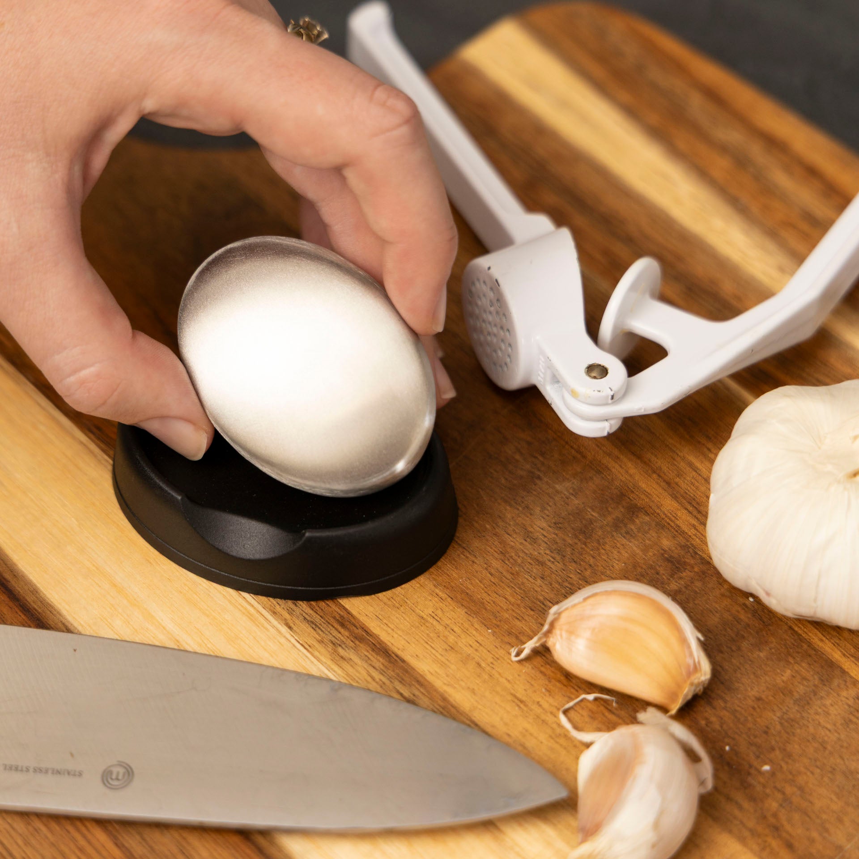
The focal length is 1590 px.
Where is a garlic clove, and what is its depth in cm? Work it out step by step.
Location: (627, 643)
Opposite edges: (546, 618), (709, 670)
Size in the image = √((709 - 546)² + (670 - 618)²) = 171 px
Physical size ≈ 3.8 cm
Depth = focal length · physical size / size in the image = 1590 · 3.8 / 171 = 35.3 cm
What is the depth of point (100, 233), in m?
0.448
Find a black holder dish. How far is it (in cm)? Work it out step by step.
Location: (281, 522)
Opposite edges: (116, 496), (448, 543)
Size in the image = √((448 - 116)² + (543 - 496)²) = 335 px
Physical size ≈ 7.6 cm
Depth = focal length · physical size / size in the image = 1590 · 7.6 / 335 = 36.1 cm
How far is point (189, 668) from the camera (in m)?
0.349
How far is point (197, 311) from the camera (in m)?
0.348
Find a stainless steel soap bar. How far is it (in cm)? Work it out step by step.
Location: (308, 365)
Opposite edges: (207, 259), (406, 473)
Size in the image = √((406 - 207)² + (473 - 259)²) = 292 px
Physical size ≈ 6.3 cm
Depth = focal length · physical size / size in the image = 1590 · 6.3 / 292 = 34.3 cm
